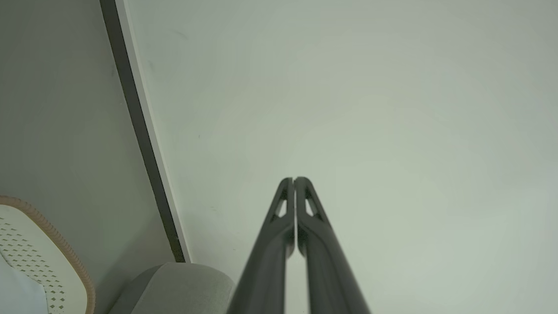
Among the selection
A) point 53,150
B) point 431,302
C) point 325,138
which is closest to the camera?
point 53,150

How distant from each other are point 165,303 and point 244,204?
0.36 meters

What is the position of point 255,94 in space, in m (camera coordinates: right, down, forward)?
(-0.066, -0.176, 0.685)

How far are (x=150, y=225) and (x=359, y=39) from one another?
34.03 inches

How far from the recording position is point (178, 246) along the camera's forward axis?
37.08 inches

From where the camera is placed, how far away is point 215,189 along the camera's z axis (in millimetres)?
829

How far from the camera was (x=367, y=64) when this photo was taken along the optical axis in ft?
2.08

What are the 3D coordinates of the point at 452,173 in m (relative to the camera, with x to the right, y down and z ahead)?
(0.557, 0.054, 0.744)

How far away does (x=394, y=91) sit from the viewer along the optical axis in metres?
0.66

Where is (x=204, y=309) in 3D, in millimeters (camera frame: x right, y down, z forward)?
(-193, 395, 610)

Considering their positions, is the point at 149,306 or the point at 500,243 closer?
the point at 149,306

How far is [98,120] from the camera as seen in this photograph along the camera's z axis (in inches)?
24.05

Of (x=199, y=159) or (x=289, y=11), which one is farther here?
(x=199, y=159)

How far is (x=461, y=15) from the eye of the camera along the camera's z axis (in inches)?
22.40

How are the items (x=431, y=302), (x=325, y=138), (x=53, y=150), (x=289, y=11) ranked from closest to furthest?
(x=53, y=150) → (x=289, y=11) → (x=325, y=138) → (x=431, y=302)

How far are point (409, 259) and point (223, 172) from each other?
783mm

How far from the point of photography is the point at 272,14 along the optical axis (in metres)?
0.60

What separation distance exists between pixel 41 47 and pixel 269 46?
47.2cm

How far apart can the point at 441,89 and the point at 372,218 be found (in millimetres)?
462

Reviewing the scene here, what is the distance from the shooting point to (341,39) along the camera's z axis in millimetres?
614

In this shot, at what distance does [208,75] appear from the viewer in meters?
0.67

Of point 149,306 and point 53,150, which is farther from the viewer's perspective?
point 149,306

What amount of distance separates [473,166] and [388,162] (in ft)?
0.91
